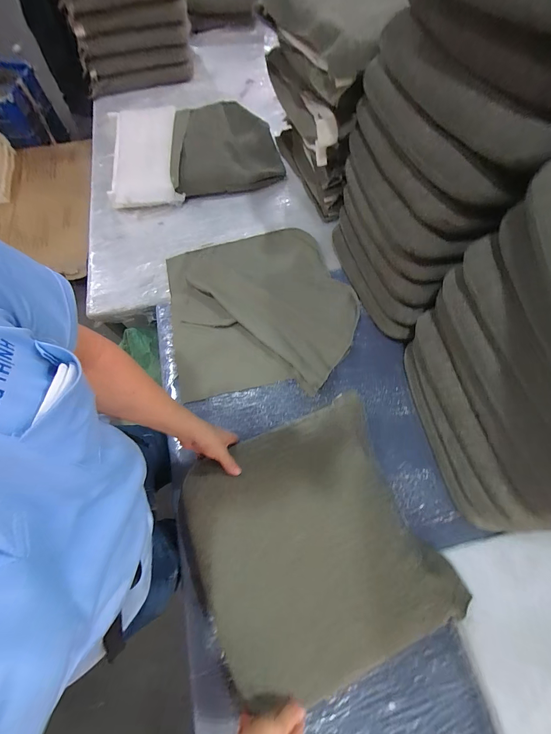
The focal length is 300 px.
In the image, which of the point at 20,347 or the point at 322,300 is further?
the point at 322,300

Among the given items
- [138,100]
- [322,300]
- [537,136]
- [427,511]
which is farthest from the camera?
[138,100]

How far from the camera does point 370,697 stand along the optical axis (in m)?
0.54

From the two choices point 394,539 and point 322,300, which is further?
point 322,300

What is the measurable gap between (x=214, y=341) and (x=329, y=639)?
65.5cm

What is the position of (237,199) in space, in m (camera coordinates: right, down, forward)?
(-0.131, -0.584, 1.037)

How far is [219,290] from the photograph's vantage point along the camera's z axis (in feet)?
2.72

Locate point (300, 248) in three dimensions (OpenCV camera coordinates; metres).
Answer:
(0.077, -0.368, 0.925)

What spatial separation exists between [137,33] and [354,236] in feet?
4.40

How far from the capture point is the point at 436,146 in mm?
468

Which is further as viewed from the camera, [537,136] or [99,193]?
[99,193]

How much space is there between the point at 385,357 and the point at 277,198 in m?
0.67

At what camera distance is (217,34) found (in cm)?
148.4

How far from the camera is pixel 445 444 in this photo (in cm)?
62.2

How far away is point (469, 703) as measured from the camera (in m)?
0.53

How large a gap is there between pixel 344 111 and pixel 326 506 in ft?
2.92

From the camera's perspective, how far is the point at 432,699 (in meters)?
0.53

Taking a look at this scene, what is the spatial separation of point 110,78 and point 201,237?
1005mm

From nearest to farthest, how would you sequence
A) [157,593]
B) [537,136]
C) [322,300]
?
[537,136] < [157,593] < [322,300]

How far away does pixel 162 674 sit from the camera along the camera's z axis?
1038 mm

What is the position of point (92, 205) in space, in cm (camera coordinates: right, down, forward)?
(-62.3, -55.3, 101.8)

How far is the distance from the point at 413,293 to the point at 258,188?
711 millimetres

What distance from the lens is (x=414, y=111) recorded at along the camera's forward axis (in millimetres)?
488
